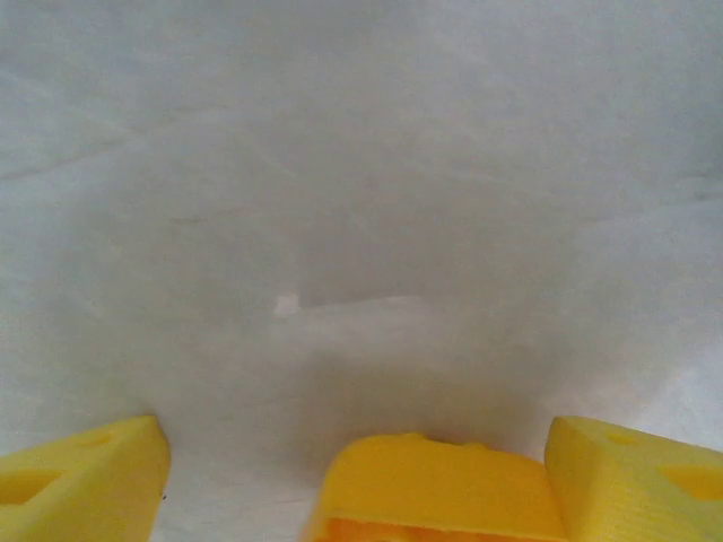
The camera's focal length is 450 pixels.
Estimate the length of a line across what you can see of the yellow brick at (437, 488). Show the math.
True size ≈ 4.7 cm
Edge pixels: (322, 488), (549, 488)
Apparent size = 549 − 322 = 227 px
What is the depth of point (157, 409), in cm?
9.0
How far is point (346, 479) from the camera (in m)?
0.087
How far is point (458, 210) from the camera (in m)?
0.074
